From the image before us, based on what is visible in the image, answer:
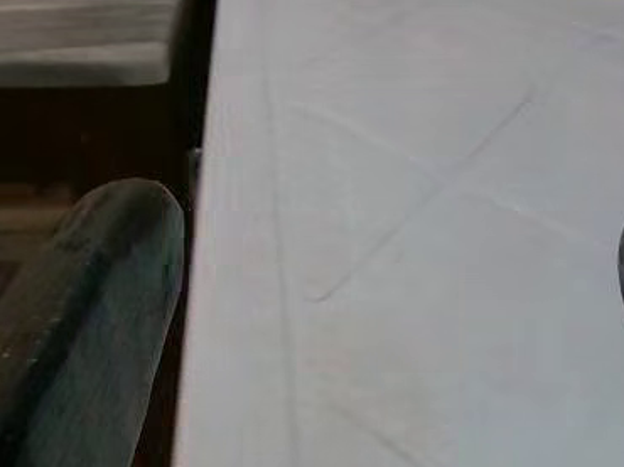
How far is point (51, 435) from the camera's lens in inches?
2.53

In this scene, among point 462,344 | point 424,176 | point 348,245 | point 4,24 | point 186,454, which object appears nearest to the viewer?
point 186,454

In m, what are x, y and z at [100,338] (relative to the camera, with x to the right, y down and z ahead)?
(-0.022, 0.011, 0.073)

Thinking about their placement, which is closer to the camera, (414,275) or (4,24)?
(414,275)

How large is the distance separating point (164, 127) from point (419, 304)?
222 mm

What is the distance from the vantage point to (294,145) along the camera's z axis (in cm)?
28.2

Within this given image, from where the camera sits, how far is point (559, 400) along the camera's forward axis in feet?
0.588

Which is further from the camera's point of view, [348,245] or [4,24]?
[4,24]

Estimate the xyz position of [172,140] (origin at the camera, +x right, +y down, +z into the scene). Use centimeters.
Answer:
(-7.9, -5.3, 39.3)

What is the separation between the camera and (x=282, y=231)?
9.25 inches

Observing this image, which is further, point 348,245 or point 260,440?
point 348,245

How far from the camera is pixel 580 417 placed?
17.5 centimetres

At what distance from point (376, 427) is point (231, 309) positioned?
0.187 ft

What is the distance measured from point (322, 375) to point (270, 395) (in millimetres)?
15

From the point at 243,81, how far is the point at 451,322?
18.0 cm

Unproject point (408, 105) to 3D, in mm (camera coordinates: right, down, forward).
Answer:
(46, -60, 315)

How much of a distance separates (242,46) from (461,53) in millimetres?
121

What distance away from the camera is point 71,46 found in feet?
1.176

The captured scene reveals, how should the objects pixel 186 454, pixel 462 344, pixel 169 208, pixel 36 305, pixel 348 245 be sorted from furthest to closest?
1. pixel 348 245
2. pixel 462 344
3. pixel 186 454
4. pixel 169 208
5. pixel 36 305

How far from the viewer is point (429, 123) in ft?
0.989

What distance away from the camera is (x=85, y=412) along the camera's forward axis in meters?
0.070

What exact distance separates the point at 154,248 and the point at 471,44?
32.8 centimetres

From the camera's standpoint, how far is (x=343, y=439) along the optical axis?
0.169 meters
